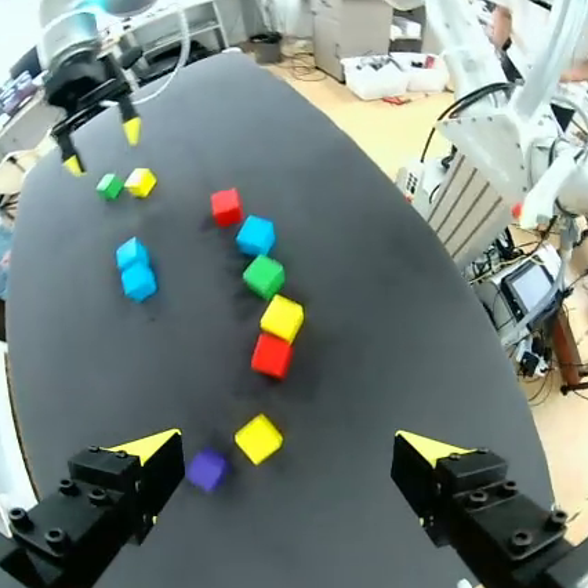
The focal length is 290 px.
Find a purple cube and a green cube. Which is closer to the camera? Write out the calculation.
Purple cube: pixel (207, 468), depth ≈ 24.8 cm
Green cube: pixel (265, 273), depth ≈ 28.8 cm
Compare the depths: 24.8 < 28.8
Answer: purple cube
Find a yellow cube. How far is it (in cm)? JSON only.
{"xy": [260, 439], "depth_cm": 25.1}
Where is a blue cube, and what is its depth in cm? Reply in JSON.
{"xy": [256, 239], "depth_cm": 29.9}
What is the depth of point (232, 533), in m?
0.254
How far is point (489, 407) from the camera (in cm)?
25.6
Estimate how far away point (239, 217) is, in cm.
33.3
